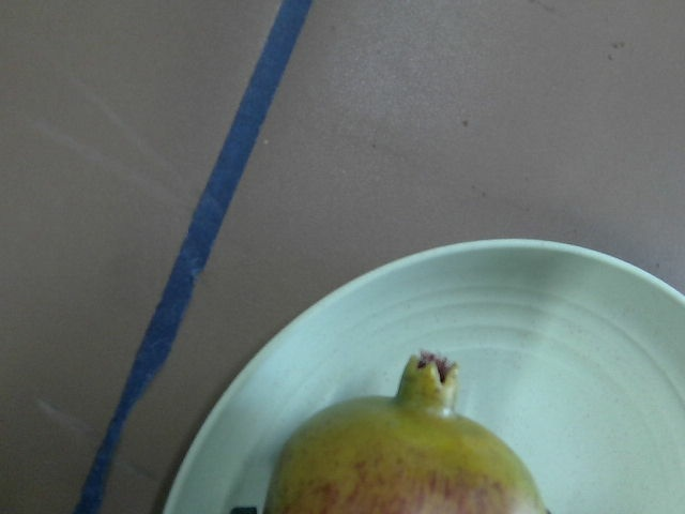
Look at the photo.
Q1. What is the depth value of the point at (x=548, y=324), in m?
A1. Approximately 0.184 m.

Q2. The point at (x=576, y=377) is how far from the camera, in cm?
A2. Approximately 18.8 cm.

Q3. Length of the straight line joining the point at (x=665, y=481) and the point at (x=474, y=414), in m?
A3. Approximately 0.082 m.

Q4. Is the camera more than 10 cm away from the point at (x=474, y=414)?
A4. Yes.

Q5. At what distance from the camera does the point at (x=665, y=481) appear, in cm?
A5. Approximately 19.0 cm.

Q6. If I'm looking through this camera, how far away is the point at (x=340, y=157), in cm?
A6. Approximately 18.3 cm.

